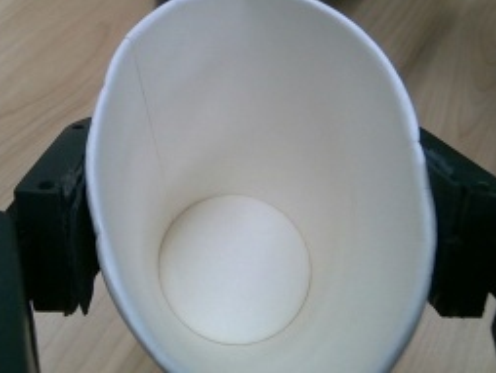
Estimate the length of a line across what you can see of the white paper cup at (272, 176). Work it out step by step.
Actual size ≈ 6.1 cm
Opposite edges: (86, 180), (424, 174)
Size in pixels = sqrt((424 - 86)^2 + (180 - 174)^2) = 338 px
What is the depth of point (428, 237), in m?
0.072
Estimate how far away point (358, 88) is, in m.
0.089
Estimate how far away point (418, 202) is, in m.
0.076
